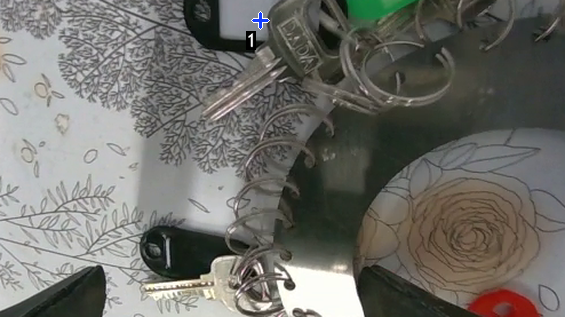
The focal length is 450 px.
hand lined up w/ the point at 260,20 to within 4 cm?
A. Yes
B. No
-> B
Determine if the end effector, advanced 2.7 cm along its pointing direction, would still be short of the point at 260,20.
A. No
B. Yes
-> B
